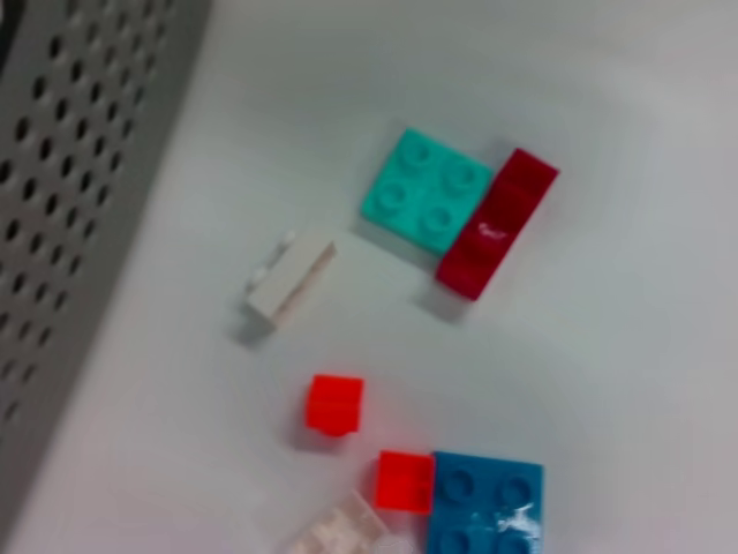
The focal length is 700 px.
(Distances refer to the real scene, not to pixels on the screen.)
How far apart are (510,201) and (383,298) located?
49 millimetres

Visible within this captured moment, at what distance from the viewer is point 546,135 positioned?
0.759ft

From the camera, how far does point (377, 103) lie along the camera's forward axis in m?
0.236

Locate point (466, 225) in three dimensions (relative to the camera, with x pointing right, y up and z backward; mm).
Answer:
(32, 17, -216)

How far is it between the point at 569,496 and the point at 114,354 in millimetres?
144

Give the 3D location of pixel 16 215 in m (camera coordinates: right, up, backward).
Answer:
(-0.076, 0.015, -0.156)

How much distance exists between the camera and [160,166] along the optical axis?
222 millimetres

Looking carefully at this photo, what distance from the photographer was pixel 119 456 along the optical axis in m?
0.214

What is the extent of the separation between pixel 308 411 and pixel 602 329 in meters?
0.093

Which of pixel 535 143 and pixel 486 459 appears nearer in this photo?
pixel 486 459

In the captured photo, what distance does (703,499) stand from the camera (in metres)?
0.205

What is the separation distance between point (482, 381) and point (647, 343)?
0.169ft

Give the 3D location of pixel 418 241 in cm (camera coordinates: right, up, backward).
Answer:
(1.8, 1.3, -21.9)

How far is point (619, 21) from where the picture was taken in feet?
0.784

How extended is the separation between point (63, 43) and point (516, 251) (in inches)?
5.50

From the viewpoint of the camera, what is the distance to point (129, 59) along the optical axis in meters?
0.186

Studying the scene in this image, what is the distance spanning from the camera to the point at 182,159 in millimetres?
235

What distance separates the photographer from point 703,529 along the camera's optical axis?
0.667ft

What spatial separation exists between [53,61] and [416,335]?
124mm
